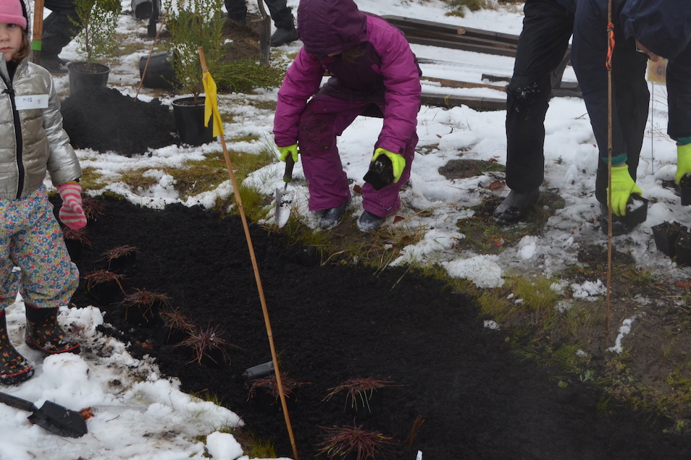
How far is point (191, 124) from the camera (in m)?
4.902
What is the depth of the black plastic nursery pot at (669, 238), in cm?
343.4
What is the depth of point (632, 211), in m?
3.516
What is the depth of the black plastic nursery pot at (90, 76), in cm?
531.6
